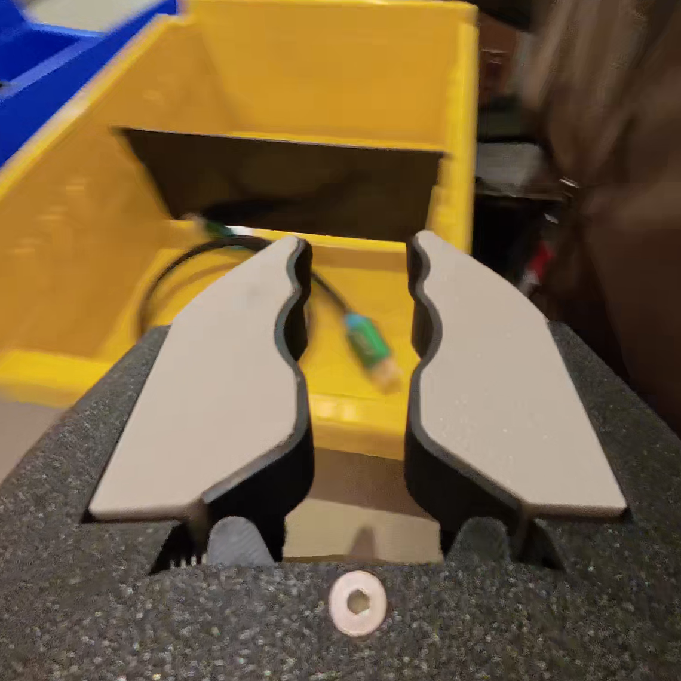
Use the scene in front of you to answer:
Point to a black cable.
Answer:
(233, 243)

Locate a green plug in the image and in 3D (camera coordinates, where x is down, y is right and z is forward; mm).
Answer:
(368,344), at (0, 16, 263)

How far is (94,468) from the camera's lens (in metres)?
0.07

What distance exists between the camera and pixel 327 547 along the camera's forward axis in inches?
8.95

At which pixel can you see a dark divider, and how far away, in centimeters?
(285, 174), 27.9 centimeters

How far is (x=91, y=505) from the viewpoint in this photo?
6.8cm

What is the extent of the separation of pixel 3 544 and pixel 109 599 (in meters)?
0.02

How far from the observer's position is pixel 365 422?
0.667 feet

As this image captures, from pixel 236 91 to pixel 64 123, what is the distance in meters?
0.17

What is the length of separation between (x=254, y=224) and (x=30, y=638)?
0.30 m

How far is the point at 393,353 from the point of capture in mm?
277

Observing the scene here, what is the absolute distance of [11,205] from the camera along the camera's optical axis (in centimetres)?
22.3

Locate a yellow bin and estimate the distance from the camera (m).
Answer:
[49,248], 0.248 m

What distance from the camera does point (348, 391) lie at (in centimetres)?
26.7

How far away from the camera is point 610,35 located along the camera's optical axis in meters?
0.25

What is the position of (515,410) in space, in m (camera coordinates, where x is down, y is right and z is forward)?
(0.010, 0.028, 0.077)

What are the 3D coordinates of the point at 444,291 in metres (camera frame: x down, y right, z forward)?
(-0.011, 0.022, 0.101)
